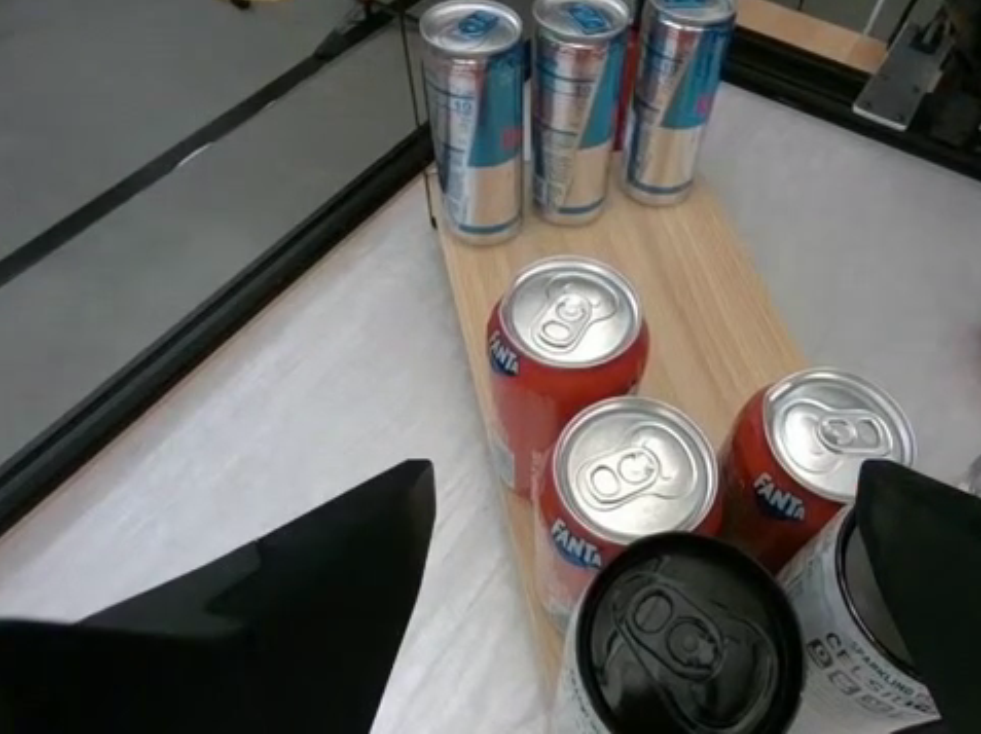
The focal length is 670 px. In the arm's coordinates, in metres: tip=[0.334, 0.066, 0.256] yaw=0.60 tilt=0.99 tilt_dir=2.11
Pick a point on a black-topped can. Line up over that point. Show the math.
Black-topped can: at (681, 665)
Where the gripper would land: (598, 604)
Gap right in the picture ≈ 0.018 m
Gap up in the picture ≈ -0.014 m
Picture right, in the arm's axes = (cos(yaw), sin(yaw)) = (cos(0.60), sin(0.60)) = (0.825, 0.565)
Picture up, in the arm's axes = (-sin(yaw), cos(yaw)) = (-0.565, 0.825)
Move = gap right * picture right + gap up * picture up = 0.018 * (0.825, 0.565) + (-0.014) * (-0.565, 0.825) = (0.023, -0.001) m
Goal = tip + move = (0.334, 0.066) + (0.023, -0.001) = (0.357, 0.065) m
Distance to move = sqrt(0.023^2 + (-0.001)^2) = 0.023 m
Lined up to begin with (within 0.02 m)? 0.023 >= 0.02, so no
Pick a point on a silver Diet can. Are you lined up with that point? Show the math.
Silver Diet can: at (471, 27)
Where the gripper would land: (598, 604)
Gap right in the picture ≈ -0.059 m
Gap up in the picture ≈ 0.291 m
Picture right, in the arm's axes = (cos(yaw), sin(yaw)) = (cos(0.60), sin(0.60)) = (0.825, 0.565)
Picture up, in the arm's axes = (-sin(yaw), cos(yaw)) = (-0.565, 0.825)
Move = gap right * picture right + gap up * picture up = -0.059 * (0.825, 0.565) + 0.291 * (-0.565, 0.825) = (-0.213, 0.207) m
Goal = tip + move = (0.334, 0.066) + (-0.213, 0.207) = (0.121, 0.273) m
Distance to move = sqrt((-0.213)^2 + 0.207^2) = 0.297 m
Lined up (within 0.02 m)? 0.297 >= 0.02, so no
